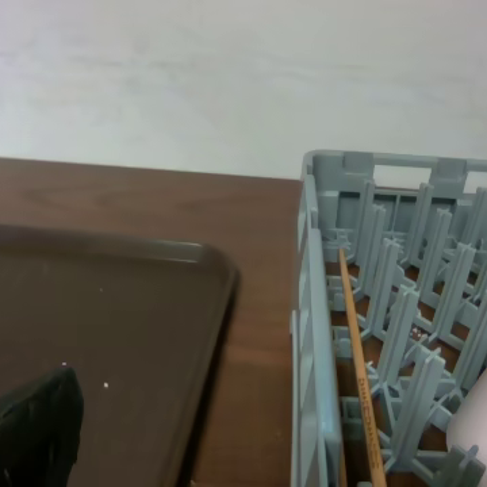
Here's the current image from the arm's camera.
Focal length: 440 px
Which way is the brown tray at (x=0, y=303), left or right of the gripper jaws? left
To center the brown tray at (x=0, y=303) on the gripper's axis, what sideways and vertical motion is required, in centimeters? left by 23.9, down by 12.4
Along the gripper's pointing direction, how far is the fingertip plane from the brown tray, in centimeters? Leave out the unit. 23.1
